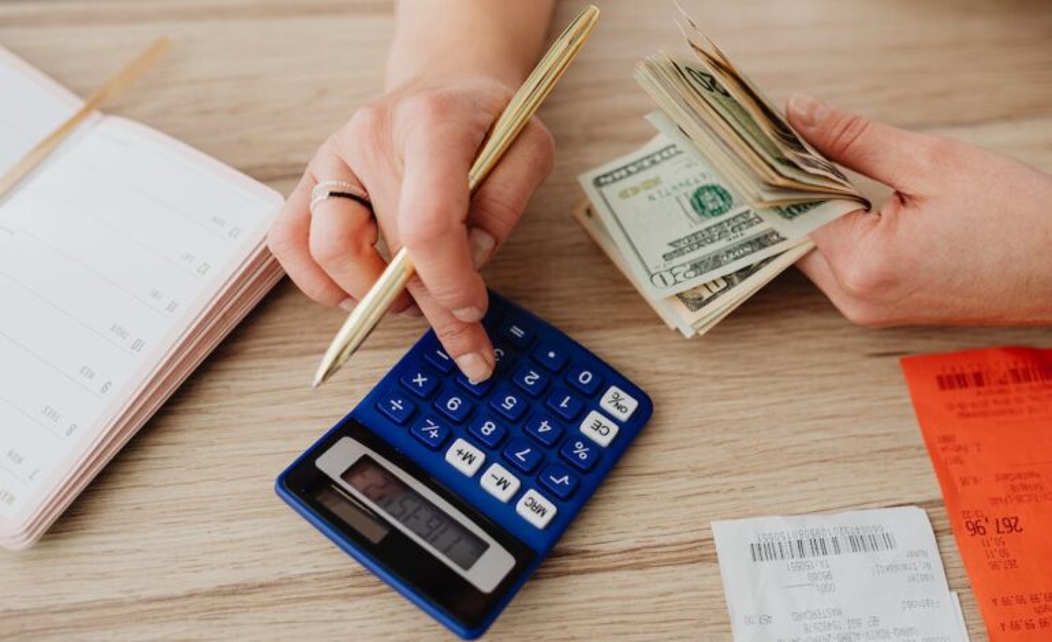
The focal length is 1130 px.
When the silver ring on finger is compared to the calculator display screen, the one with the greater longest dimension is the calculator display screen.
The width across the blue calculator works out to 8.8 cm.
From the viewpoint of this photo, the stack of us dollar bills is 46.6 cm away.
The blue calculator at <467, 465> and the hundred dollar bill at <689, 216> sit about 14.1 cm from each other.
